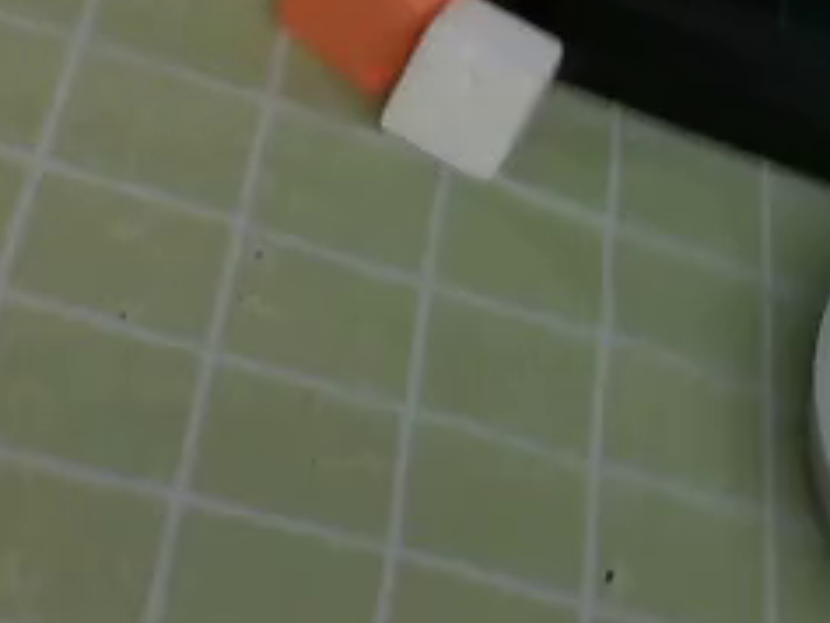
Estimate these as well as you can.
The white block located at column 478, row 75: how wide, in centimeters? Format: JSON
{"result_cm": 3.3}
